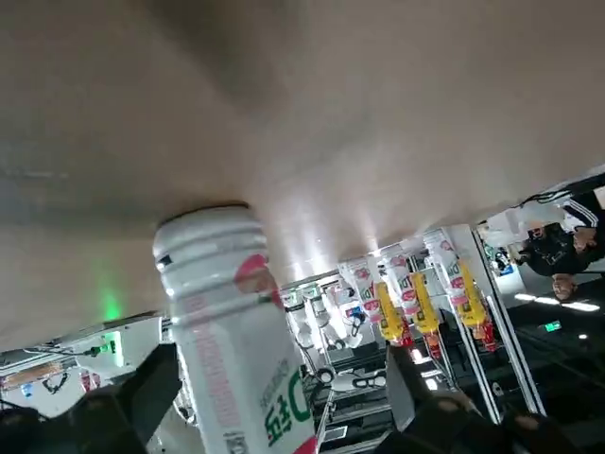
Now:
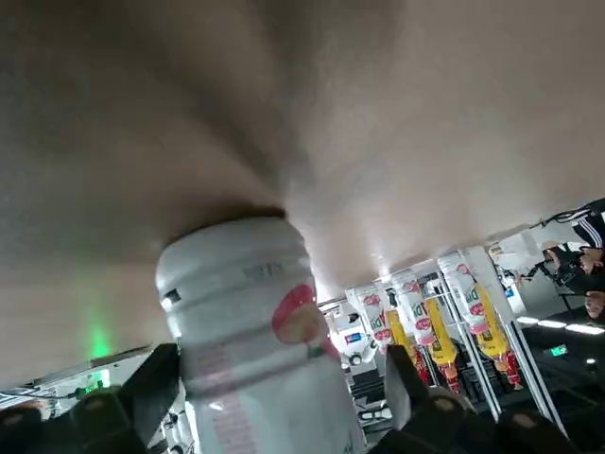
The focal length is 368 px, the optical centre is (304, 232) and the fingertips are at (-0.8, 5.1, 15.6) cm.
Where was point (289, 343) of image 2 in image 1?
[246, 292]
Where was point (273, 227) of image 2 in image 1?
[236, 214]
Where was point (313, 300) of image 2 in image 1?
[265, 265]
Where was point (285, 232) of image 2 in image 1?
[245, 217]
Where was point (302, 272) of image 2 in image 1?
[257, 245]
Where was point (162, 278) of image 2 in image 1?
[157, 249]
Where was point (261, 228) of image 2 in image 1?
[228, 215]
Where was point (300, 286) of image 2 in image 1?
[255, 254]
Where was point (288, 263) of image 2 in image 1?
[247, 239]
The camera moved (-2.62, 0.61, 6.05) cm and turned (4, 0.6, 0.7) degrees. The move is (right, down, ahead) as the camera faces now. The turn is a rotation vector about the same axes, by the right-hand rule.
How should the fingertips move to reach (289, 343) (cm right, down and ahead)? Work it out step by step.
Match in image 1: (246, 292)
Lens distortion: small
Without the rotation = (246, 292) rotated by (-4, -0.6, -0.7) degrees = (242, 320)
Disparity in x = 242 - 289 = -47 px
Pixels from centre = 242 - 304 = -62 px
Depth = (focal length · move right - pixels from centre · move ahead) / disparity = (368 · (-2.62) - (-62) · 6.05) / (-47) = (-964.16 - (-375.1)) / (-47) = -589.06 / (-47) = 12.5 cm
Right of the camera = (x - centre x) · depth / focal length = (289 - 304) · 12.5 / 368 = -0.5 cm
Down from the camera = (y - centre y) · depth / focal length = (343 - 232) · 12.5 / 368 = 3.8 cm
From the fingertips = (right, down, depth) - fingertips = (-0.5, 3.8, 12.5) - (-0.8, 5.1, 15.6) = (0.3, -1.3, -3.1) cm
Between the fingers? maybe
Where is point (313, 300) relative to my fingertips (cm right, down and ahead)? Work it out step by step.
Match in image 1: (265, 265)
Lens distortion: small
Without the rotation = (265, 265) rotated by (-4, -0.6, -0.7) degrees = (261, 292)
Disparity in x = 261 - 313 = -52 px
Pixels from centre = 261 - 304 = -43 px
Depth = (focal length · move right - pixels from centre · move ahead) / disparity = (368 · (-2.62) - (-43) · 6.05) / (-52) = (-964.16 - (-260.15)) / (-52) = -704.01 / (-52) = 13.5 cm
Right of the camera = (x - centre x) · depth / focal length = (313 - 304) · 13.5 / 368 = 0.3 cm
Down from the camera = (y - centre y) · depth / focal length = (300 - 232) · 13.5 / 368 = 2.5 cm
From the fingertips = (right, down, depth) - fingertips = (0.3, 2.5, 13.5) - (-0.8, 5.1, 15.6) = (1.1, -2.6, -2.1) cm
Between the fingers? no
